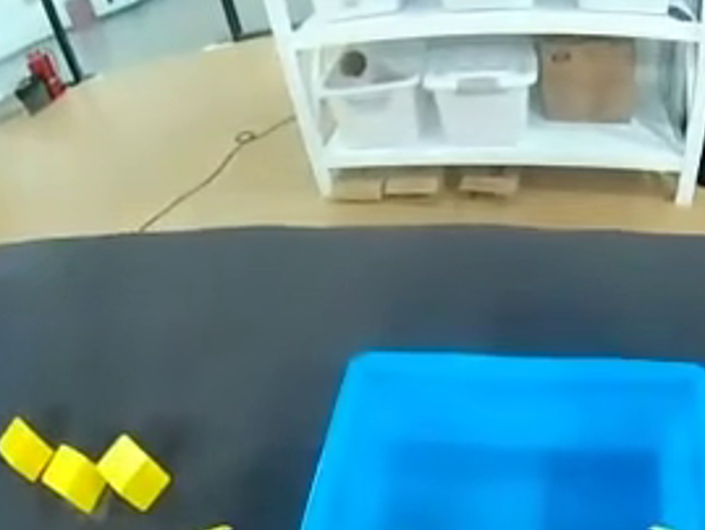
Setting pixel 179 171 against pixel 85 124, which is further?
pixel 85 124

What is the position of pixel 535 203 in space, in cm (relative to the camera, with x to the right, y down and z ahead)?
(51.1, -18.3, 150.7)

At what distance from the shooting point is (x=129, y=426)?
36.5 centimetres

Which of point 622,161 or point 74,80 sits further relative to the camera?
point 74,80

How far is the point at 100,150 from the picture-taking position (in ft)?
8.56

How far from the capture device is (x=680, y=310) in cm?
31.7

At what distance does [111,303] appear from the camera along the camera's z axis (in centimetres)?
47.4

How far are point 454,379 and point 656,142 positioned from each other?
143.8cm

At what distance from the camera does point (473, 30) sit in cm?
127.2

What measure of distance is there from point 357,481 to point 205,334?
0.20 meters

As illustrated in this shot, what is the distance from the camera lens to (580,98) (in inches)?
56.52

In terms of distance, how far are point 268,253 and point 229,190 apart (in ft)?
5.11

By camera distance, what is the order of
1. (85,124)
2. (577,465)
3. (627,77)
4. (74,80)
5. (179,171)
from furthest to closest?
(74,80) → (85,124) → (179,171) → (627,77) → (577,465)

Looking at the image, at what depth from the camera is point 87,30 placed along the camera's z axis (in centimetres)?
343.8

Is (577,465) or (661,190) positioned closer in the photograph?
(577,465)

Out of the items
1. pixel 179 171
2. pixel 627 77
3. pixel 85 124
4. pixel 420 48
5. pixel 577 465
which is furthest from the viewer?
pixel 85 124

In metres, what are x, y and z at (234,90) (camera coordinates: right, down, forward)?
(-0.605, -0.867, 2.628)

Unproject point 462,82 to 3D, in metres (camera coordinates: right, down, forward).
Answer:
(0.271, -0.487, 1.393)

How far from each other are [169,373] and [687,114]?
1.42 metres

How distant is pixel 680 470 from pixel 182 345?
0.35 metres

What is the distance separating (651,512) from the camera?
226 mm

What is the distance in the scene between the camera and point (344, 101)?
5.022ft

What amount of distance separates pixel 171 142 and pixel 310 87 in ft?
3.46
